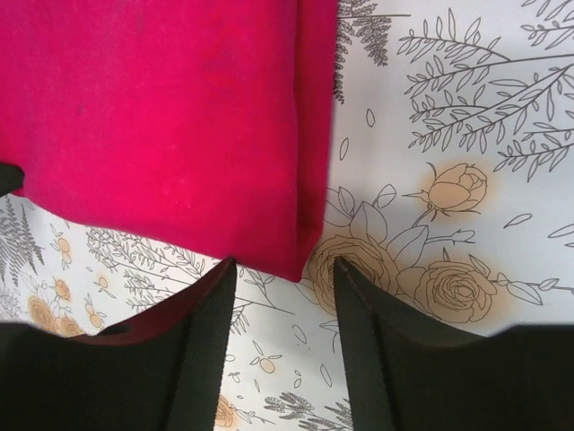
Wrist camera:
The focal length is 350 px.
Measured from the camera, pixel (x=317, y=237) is 151 mm away.
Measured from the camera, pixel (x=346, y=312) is 115 mm away.
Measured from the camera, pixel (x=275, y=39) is 115 mm away.
